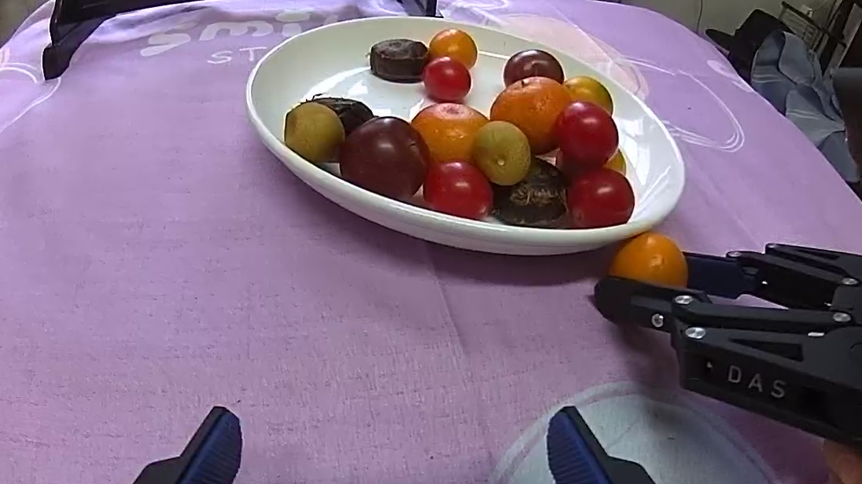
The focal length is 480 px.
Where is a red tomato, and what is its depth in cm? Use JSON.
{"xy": [458, 190], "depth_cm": 19.8}
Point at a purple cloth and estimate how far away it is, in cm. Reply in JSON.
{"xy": [82, 261], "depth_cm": 18.8}
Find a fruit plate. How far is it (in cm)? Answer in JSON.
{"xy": [322, 62], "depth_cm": 29.4}
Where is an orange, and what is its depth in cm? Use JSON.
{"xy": [537, 101], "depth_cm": 20.8}
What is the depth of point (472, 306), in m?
0.197
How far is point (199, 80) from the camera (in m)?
0.292
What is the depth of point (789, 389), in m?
0.100
